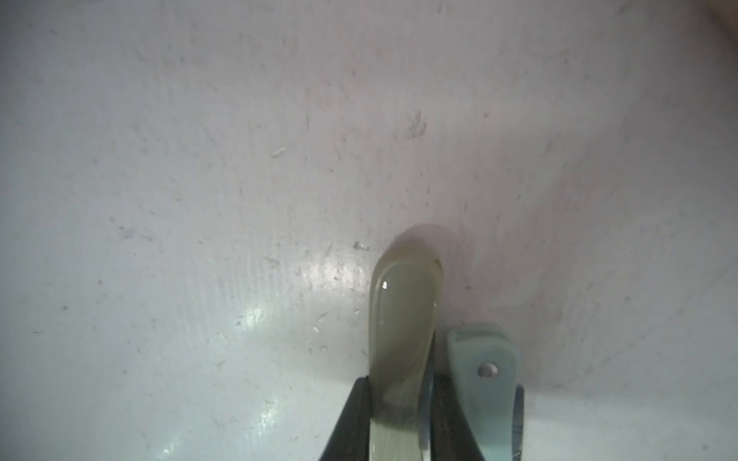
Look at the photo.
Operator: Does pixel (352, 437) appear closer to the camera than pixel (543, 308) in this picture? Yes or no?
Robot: yes
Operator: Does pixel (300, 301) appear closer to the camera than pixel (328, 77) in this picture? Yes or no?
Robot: no
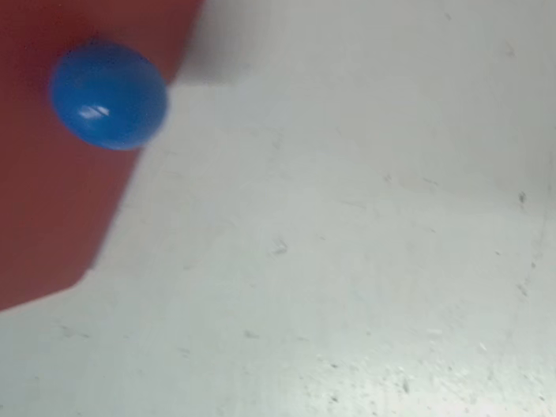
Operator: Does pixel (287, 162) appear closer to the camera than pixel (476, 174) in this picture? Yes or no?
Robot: no
